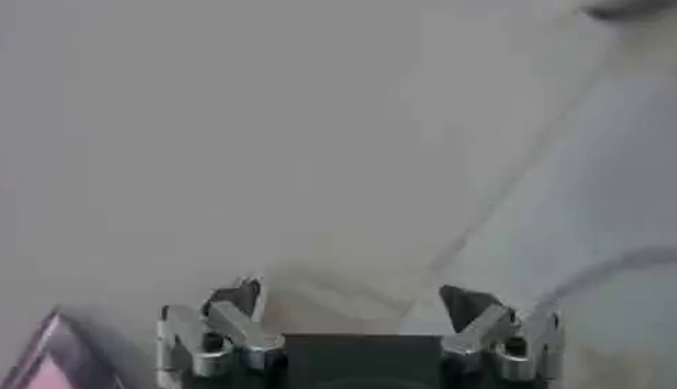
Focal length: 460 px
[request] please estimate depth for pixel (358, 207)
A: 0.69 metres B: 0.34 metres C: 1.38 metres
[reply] A: 0.69 metres
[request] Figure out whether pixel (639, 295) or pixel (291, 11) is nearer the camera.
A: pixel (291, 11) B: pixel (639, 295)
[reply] B: pixel (639, 295)
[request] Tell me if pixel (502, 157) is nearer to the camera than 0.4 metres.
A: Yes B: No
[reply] B: No
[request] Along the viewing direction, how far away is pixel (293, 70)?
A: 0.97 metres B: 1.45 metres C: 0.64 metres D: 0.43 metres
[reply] C: 0.64 metres
